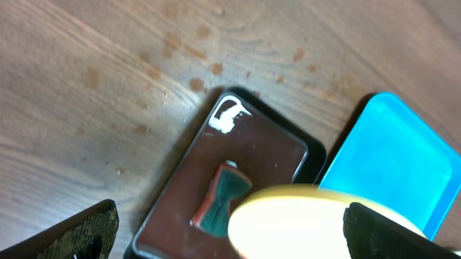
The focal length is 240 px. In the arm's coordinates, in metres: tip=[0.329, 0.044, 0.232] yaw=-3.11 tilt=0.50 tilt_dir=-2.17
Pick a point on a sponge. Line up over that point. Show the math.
Sponge: at (231, 185)
Spot straight below the gripper: (178, 144)
Gap right in the image: about 0.070 m
Gap up in the image: about -0.058 m
Image right, in the arm's axes = (cos(yaw), sin(yaw)) = (cos(-3.11), sin(-3.11)) = (-1.000, -0.032)
Image up, in the arm's axes = (-sin(yaw), cos(yaw)) = (0.032, -1.000)
Move = gap right * image right + gap up * image up = 0.070 * (-1.000, -0.032) + (-0.058) * (0.032, -1.000) = (-0.072, 0.056) m
New position = tip + move = (0.329, 0.044) + (-0.072, 0.056) = (0.257, 0.100) m
Length of the move = sqrt((-0.072)^2 + 0.056^2) = 0.091 m
Lined up before moving (within 0.02 m)? 0.091 >= 0.02, so no
